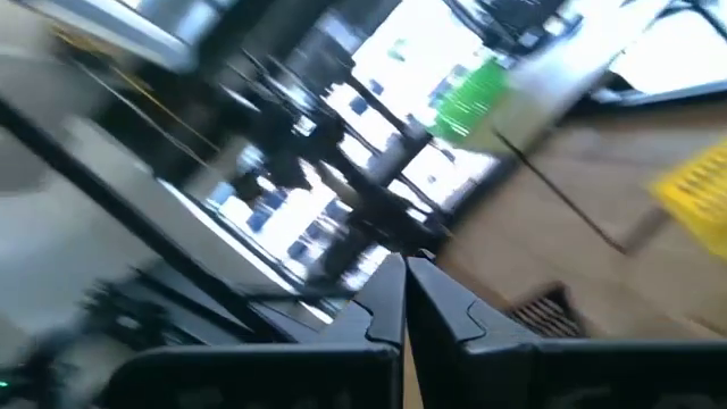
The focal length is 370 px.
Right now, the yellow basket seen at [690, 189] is 317 millimeters from the gripper tips.
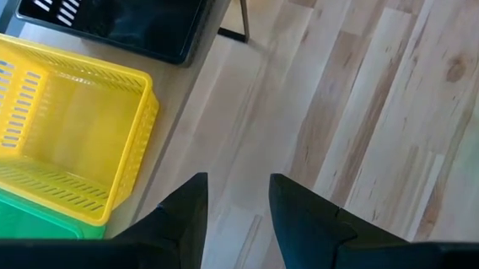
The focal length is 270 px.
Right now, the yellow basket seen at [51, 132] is 247 millimeters from the gripper tips.
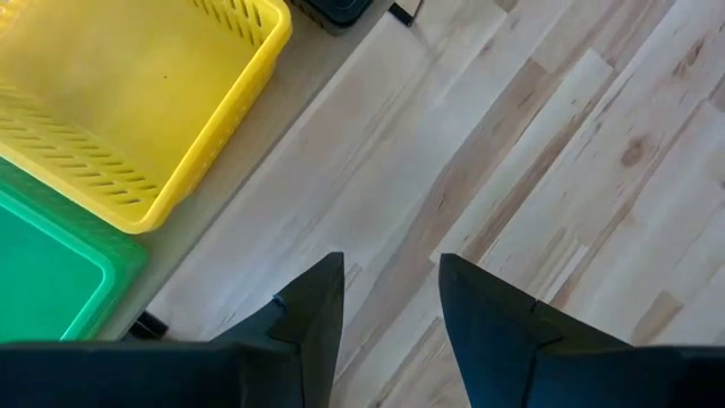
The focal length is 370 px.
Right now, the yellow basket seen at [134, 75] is 201 millimeters from the gripper tips.
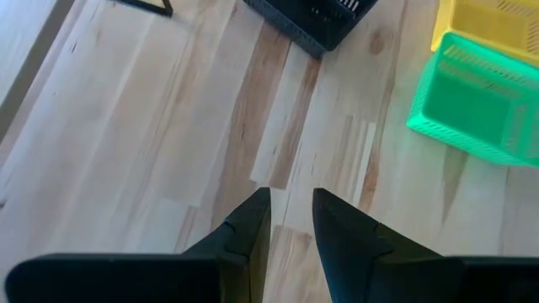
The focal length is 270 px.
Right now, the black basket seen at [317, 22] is 302 millimeters from the gripper tips.
